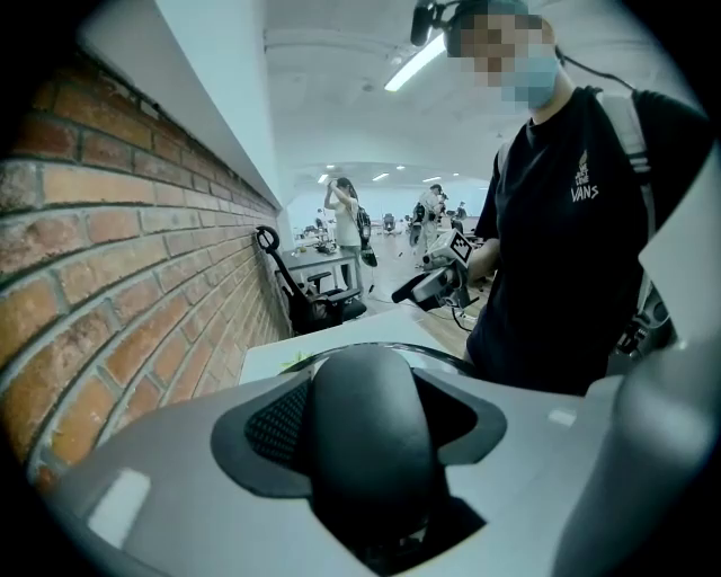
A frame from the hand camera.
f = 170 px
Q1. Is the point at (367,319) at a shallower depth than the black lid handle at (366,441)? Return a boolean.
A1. false

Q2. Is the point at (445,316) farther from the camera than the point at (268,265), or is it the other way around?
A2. the point at (445,316)

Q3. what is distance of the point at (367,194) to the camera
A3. 3.69 metres

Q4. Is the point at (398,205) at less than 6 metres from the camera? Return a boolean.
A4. true

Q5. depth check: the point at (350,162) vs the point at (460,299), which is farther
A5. the point at (350,162)

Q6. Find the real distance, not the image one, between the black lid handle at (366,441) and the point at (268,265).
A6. 1.44 metres

